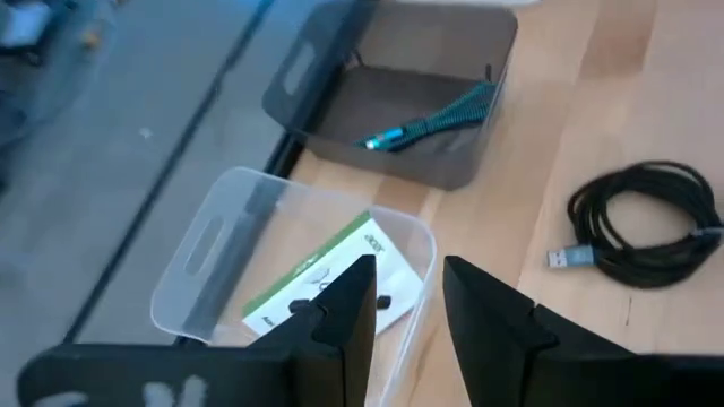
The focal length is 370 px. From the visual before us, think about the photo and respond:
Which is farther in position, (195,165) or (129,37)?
(129,37)

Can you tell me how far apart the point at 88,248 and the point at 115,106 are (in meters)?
0.756

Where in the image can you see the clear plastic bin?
(232, 266)

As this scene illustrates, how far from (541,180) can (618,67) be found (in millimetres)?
133

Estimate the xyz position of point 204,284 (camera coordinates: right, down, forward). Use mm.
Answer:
(-141, 67, 318)

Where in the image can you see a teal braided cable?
(436,119)

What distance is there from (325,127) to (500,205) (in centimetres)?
19.9

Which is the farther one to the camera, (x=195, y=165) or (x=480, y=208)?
(x=195, y=165)

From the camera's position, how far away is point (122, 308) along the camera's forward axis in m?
1.283

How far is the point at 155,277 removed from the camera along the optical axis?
1.288 m

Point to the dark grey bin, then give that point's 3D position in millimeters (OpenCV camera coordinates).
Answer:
(395,96), at (32, -117, 386)

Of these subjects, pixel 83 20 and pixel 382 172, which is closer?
pixel 382 172

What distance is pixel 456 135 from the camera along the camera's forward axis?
34.9 cm

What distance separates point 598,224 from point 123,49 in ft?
8.422

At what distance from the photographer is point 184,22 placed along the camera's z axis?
1.911 meters

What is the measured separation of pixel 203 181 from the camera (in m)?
1.408

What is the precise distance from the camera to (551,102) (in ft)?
1.095

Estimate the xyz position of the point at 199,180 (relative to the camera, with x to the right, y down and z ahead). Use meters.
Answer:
(-0.643, -0.107, 1.418)

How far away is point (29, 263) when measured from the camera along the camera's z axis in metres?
1.482

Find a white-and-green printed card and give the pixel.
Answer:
(328,277)

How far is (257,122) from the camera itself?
145.6cm
